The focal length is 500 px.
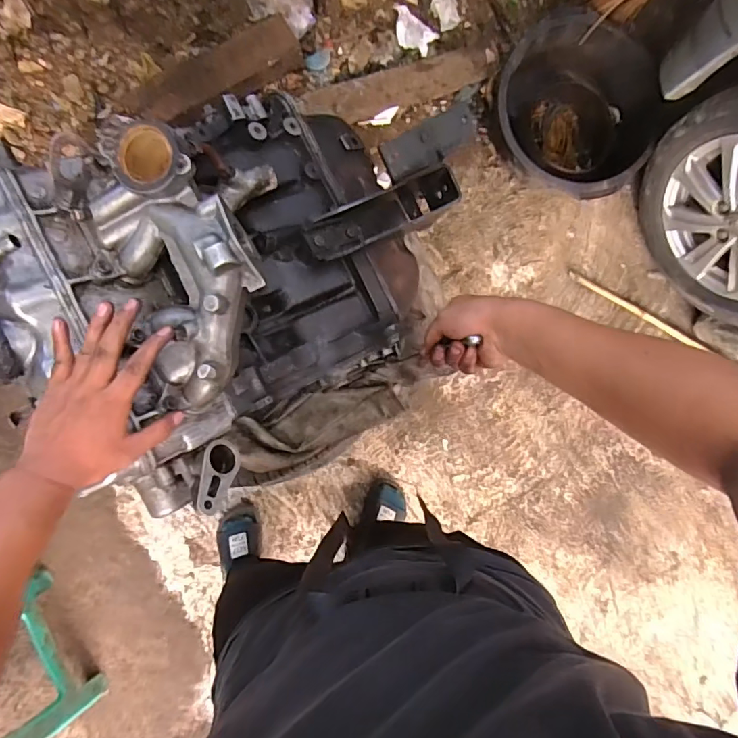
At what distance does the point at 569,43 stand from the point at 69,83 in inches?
49.04

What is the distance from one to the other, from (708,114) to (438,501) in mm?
1087

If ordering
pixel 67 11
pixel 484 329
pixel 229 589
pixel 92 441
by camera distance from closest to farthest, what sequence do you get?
pixel 92 441 < pixel 484 329 < pixel 229 589 < pixel 67 11

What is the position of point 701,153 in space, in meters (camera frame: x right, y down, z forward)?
(0.767, -0.498, 1.152)

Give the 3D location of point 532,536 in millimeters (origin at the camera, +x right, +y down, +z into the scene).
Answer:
(434, 445, 1325)

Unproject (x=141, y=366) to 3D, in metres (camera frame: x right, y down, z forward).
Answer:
(-0.193, -0.002, 0.424)

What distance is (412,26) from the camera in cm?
132.4

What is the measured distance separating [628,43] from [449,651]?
1468 millimetres

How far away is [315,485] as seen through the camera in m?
1.290

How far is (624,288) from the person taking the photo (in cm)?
142.2

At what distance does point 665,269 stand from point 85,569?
1.684 m

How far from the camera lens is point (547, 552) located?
1.321m

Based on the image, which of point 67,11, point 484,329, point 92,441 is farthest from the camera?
point 67,11

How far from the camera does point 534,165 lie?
1.244m

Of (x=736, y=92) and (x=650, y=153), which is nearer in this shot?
(x=736, y=92)

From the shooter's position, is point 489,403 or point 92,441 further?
point 489,403

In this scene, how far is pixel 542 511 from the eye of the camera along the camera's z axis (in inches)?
52.64

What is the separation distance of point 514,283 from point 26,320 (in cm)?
120.5

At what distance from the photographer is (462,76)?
4.367 ft

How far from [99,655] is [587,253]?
1.616 metres

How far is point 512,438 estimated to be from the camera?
1.354 metres

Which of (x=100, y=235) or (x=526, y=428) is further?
(x=526, y=428)

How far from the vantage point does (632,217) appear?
1.420 metres
